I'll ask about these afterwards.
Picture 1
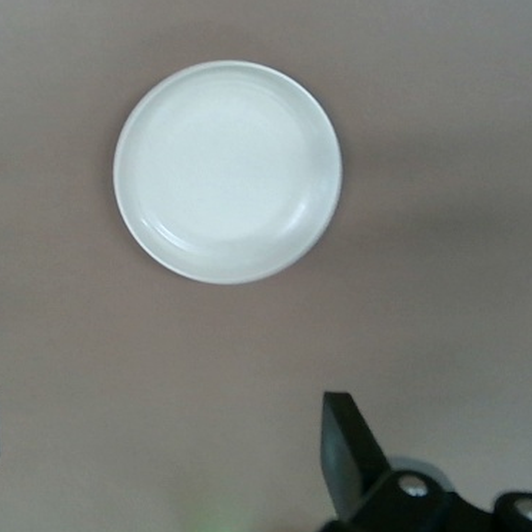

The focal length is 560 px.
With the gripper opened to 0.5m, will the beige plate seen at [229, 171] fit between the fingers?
Yes.

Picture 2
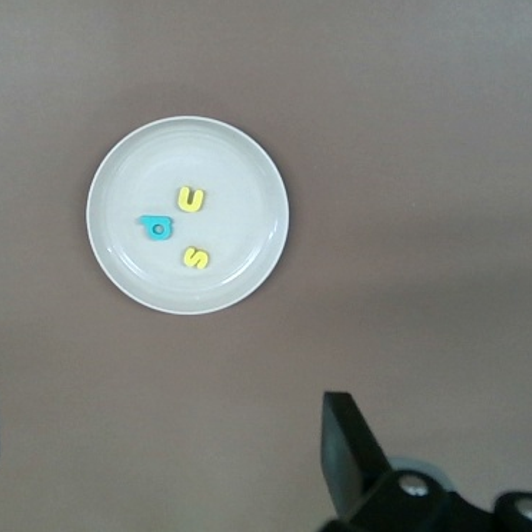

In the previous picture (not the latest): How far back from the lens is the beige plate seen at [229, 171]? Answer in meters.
0.501m, roughly.

